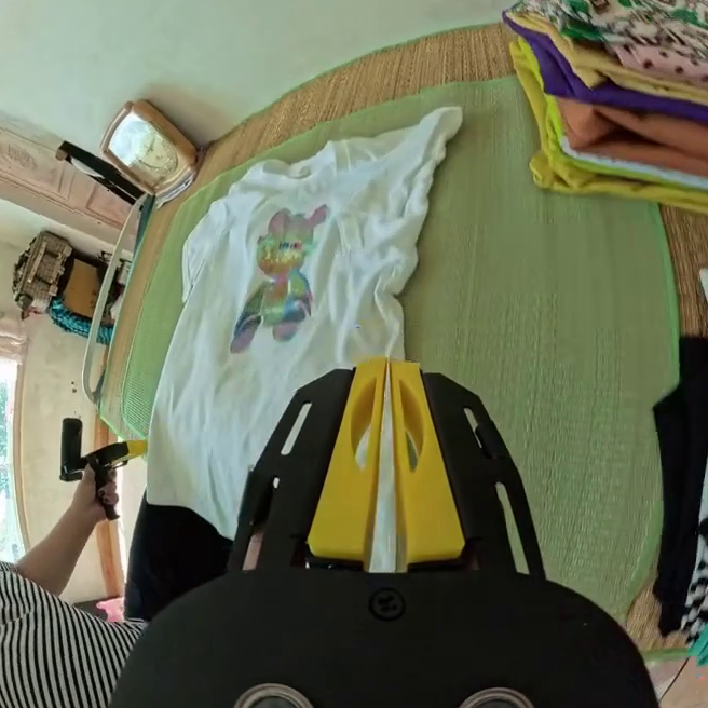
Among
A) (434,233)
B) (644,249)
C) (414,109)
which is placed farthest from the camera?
(414,109)

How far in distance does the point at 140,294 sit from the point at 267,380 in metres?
0.743

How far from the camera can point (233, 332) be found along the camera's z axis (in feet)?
1.569

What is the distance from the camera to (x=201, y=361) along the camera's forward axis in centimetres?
52.2

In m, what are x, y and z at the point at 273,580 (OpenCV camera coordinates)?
(-0.016, 0.042, 0.046)

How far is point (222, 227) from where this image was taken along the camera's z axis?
22.88 inches

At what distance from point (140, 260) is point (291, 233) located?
833mm

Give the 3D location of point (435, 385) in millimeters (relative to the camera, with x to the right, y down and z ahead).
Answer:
(28, 11, 99)

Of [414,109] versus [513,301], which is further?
[414,109]

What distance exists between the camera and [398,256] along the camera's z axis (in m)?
0.330

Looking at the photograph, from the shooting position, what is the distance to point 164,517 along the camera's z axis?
0.470 metres

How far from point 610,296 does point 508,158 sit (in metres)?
0.202

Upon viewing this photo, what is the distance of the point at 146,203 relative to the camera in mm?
994

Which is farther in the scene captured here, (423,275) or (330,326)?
(330,326)

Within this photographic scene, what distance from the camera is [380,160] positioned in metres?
0.387

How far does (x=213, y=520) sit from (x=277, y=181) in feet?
1.963

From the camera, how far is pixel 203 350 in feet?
1.727

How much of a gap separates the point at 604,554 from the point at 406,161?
0.493 metres

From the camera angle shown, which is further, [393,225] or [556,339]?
[393,225]

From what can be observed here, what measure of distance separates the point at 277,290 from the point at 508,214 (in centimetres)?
32.5

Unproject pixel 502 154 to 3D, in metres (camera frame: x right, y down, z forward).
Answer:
(0.171, -0.242, 0.289)

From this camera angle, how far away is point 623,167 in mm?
182

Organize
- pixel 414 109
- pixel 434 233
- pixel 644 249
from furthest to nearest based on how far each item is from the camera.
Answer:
pixel 414 109 → pixel 434 233 → pixel 644 249
